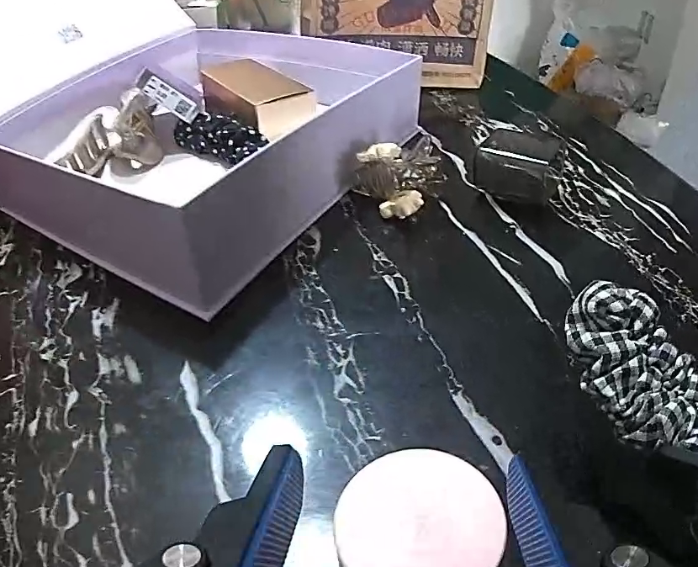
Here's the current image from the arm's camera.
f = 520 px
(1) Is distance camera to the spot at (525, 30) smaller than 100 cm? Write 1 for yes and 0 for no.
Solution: 0
